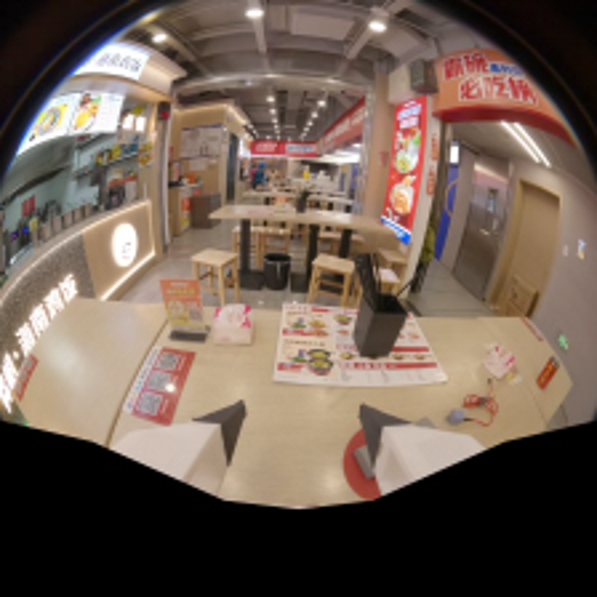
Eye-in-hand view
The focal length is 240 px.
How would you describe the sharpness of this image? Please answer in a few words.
Somewhat soft and low in resolution
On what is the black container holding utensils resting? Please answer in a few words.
On a printed paper menu sheet
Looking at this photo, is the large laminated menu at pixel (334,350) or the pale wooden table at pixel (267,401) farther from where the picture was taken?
The large laminated menu.
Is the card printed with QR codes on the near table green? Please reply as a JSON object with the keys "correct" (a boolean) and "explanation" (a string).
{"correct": false, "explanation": "The card printed with QR codes is red, not green."}
